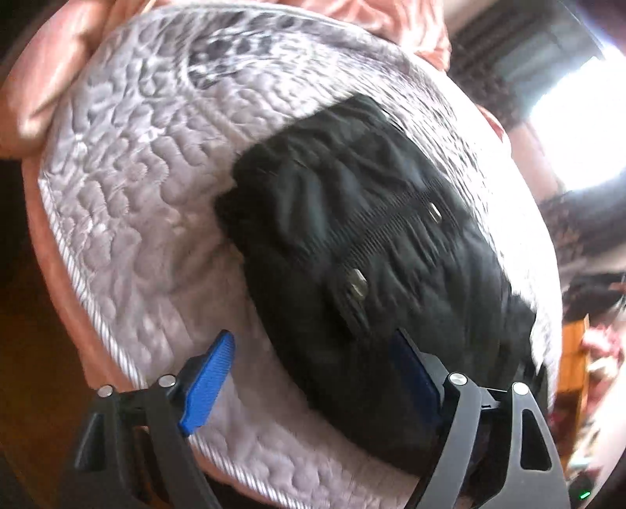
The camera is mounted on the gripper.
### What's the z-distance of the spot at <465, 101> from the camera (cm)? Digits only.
72.3

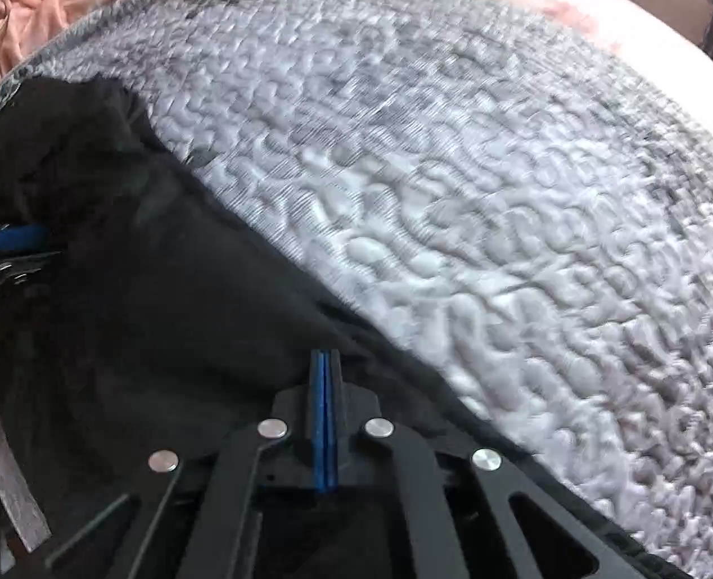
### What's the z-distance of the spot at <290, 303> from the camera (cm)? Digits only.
13.8

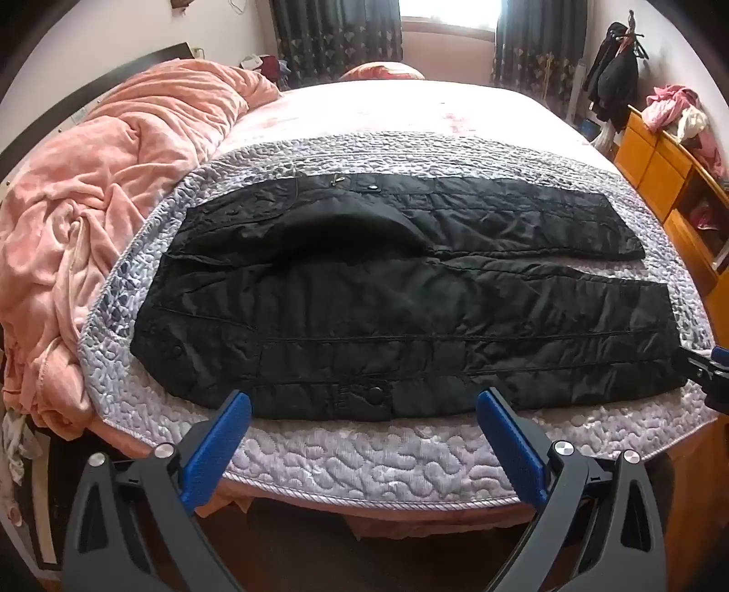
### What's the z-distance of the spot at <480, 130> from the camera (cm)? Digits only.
64.7

